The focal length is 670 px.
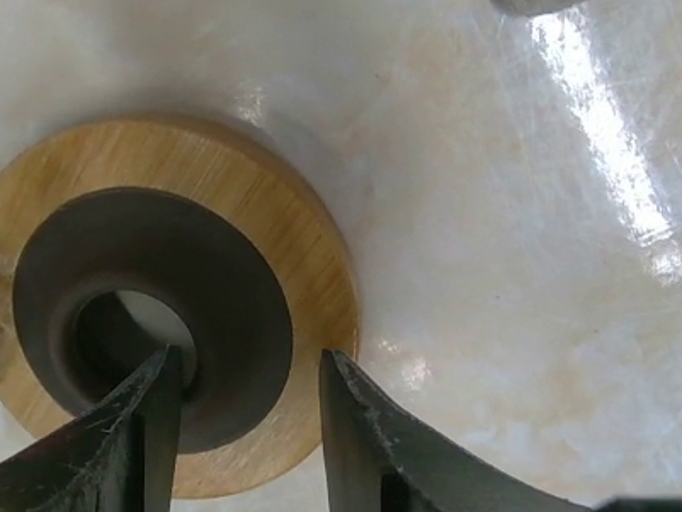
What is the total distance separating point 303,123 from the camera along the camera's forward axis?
14.9cm

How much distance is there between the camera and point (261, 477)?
166mm

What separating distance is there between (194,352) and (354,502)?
0.261 feet

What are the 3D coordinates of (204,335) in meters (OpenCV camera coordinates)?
(-0.031, 0.018, 0.147)

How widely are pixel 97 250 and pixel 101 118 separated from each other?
32mm

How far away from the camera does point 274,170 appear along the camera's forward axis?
0.142 meters

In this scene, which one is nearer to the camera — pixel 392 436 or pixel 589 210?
pixel 392 436

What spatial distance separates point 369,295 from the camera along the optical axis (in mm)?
161

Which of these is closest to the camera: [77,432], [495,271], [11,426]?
[77,432]

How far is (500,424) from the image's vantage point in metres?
0.170

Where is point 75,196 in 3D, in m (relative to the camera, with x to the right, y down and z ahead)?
(-0.059, -0.013, 0.144)

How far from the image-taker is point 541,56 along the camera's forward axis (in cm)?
14.1

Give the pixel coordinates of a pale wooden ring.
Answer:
[312,261]

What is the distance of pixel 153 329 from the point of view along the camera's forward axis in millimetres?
167

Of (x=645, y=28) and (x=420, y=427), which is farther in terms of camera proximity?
(x=645, y=28)

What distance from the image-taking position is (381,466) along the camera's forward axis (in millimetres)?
84

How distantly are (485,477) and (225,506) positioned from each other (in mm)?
124
